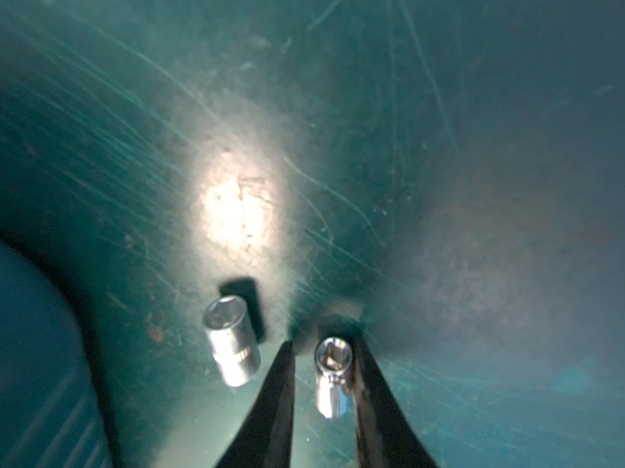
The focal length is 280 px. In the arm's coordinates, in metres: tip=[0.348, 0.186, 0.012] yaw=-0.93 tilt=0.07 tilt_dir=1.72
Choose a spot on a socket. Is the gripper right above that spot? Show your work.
Socket: at (333, 377)
Where the gripper would land: (318, 369)
Error right in the image: about 0.005 m
Error up in the image: about 0.008 m (as if seen from straight overhead; perspective puts the point's pixel below the landing spot)
Image right, in the arm's axes = (cos(yaw), sin(yaw)) = (cos(-0.93), sin(-0.93)) = (0.598, -0.802)
Image up, in the arm's axes = (-sin(yaw), cos(yaw)) = (0.802, 0.598)
Move = error right * image right + error up * image up = 0.005 * (0.598, -0.802) + 0.008 * (0.802, 0.598) = (0.009, 0.001) m
Goal = tip + move = (0.348, 0.186) + (0.009, 0.001) = (0.357, 0.187) m
Length of the move = sqrt(0.009^2 + 0.001^2) = 0.009 m
Lined up (within 0.02 m)? 0.009 < 0.02, so yes
